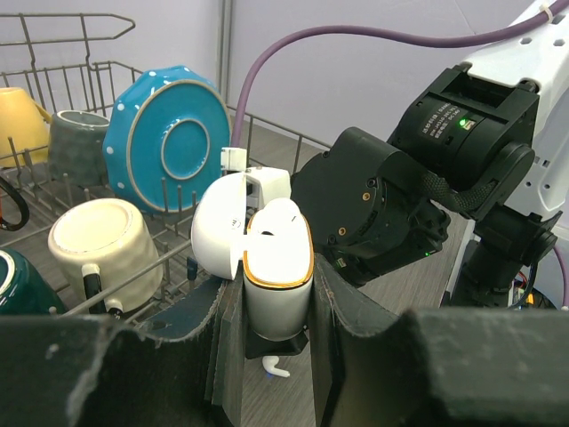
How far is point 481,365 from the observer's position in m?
0.031

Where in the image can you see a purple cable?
[373, 32]

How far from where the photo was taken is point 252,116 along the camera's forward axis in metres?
0.506

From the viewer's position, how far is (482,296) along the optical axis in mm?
482

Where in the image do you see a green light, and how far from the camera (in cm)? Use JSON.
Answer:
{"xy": [460, 124], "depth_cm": 21.7}

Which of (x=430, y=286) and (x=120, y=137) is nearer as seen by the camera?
(x=120, y=137)

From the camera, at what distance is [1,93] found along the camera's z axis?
1.575ft

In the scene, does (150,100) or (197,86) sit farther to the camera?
(197,86)

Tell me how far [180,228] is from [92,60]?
16.46 inches

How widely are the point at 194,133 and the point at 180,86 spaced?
0.063 meters

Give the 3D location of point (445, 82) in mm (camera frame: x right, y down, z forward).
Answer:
(111, -92, 239)

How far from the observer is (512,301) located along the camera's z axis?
50.3 cm

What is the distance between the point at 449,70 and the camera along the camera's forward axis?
24.3cm

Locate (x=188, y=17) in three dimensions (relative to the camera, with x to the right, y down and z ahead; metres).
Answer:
(-0.228, -0.468, 0.818)

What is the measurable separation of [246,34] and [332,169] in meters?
0.845

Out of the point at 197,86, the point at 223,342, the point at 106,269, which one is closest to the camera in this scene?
the point at 223,342

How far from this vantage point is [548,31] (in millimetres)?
225

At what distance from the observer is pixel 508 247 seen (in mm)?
441

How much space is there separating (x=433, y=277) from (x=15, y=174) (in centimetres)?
65.1
